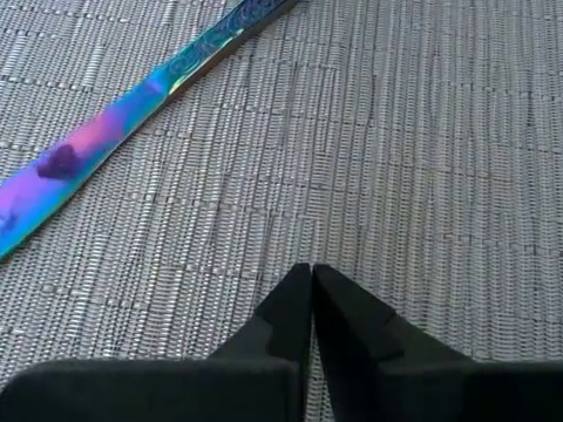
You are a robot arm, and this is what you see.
straight-line distance the spot at pixel (424,39) to the spot at pixel (494,267) (inches) = 3.5
the spot at pixel (297,70)-the spot at pixel (347,264) closer to camera = spot at pixel (347,264)
distance the spot at pixel (297,70) to the spot at pixel (511,145) (inches) = 3.2
the spot at pixel (53,94) camera range (inches) = 5.3
range to the spot at pixel (424,39) (inches) = 5.8
viewer distance to the spot at pixel (494,267) (inches) = 4.6
the spot at pixel (511,145) camera depth (inches) = 5.2
the spot at pixel (53,94) to the spot at pixel (26,295) straight line (inches) = 2.8
